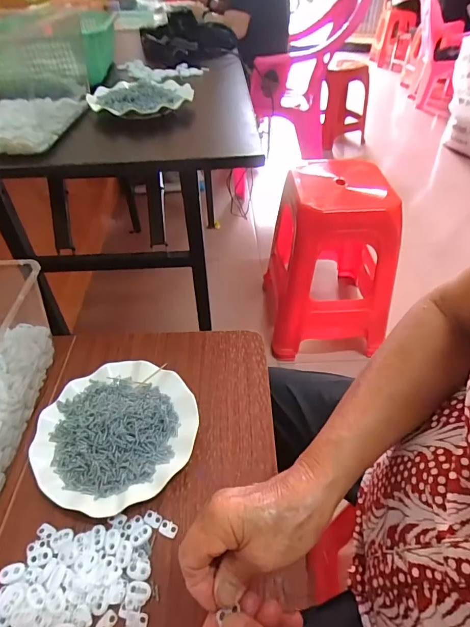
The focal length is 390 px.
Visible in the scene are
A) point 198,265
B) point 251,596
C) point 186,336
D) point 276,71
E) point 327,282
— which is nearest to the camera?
point 251,596

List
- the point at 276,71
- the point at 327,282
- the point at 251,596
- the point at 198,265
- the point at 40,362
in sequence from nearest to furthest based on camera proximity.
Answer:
1. the point at 251,596
2. the point at 40,362
3. the point at 198,265
4. the point at 327,282
5. the point at 276,71

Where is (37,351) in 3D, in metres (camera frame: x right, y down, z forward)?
(-0.259, 0.051, 0.508)

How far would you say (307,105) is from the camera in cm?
203.5

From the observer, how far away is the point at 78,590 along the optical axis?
1.145 feet

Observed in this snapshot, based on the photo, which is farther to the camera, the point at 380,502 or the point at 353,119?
the point at 353,119

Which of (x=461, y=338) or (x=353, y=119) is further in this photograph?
(x=353, y=119)

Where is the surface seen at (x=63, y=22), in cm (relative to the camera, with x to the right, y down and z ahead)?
(-30.4, -51.7, 68.6)

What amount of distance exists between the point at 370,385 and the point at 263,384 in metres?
0.23

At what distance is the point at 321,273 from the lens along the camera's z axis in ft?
4.92

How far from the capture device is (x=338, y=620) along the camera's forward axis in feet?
1.26

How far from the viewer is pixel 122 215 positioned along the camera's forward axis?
72.18 inches

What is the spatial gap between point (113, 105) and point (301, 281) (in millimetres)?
624

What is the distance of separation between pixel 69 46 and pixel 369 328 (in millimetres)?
996

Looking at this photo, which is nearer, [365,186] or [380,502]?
[380,502]

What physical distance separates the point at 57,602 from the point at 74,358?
1.000ft

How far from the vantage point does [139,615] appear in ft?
1.11

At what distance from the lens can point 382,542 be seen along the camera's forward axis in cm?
29.9

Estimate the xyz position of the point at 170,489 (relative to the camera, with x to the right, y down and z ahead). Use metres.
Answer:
(-0.071, 0.193, 0.425)

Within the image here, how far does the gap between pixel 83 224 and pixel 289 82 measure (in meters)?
1.35

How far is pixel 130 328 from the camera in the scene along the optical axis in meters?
1.59

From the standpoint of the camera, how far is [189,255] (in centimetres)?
79.3

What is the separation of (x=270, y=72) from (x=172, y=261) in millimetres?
1383
